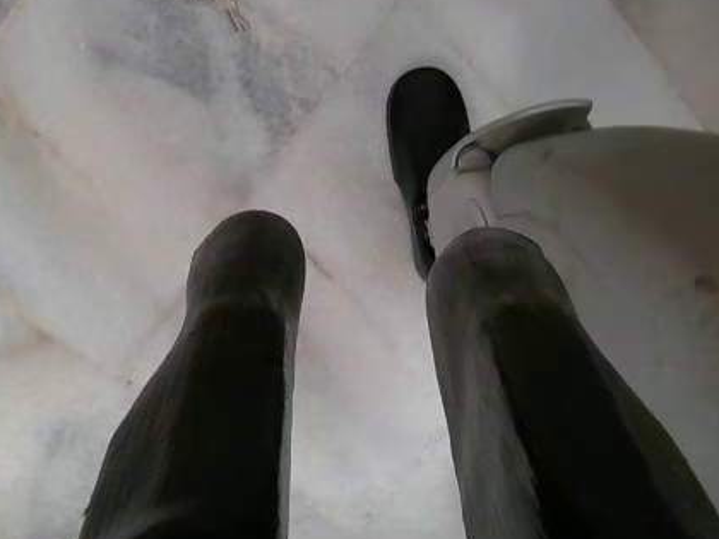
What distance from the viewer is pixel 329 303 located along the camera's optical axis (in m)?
0.643

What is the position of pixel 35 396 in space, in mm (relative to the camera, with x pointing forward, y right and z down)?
(652, -312, 122)

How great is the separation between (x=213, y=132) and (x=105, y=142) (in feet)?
0.325

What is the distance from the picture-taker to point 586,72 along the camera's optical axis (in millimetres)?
606

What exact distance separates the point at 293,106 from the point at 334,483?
0.359 m

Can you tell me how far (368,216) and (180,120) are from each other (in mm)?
190

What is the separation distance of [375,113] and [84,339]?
1.128 ft

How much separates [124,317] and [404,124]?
12.37 inches

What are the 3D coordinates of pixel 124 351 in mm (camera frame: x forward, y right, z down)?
(646, -223, 77)

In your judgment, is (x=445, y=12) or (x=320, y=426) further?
(x=320, y=426)

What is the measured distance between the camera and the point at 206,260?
0.094 metres

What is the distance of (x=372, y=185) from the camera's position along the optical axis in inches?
24.47

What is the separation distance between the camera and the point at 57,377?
0.649 meters

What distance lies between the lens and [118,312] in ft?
2.095

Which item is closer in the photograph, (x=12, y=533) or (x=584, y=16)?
(x=584, y=16)

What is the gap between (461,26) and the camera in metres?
0.595

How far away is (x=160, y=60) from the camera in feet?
1.947

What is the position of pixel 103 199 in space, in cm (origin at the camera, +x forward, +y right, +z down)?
(61.7, -23.5, -6.5)

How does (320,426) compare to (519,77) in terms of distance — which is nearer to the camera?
(519,77)

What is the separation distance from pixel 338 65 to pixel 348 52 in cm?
1.5

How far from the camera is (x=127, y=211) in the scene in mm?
620
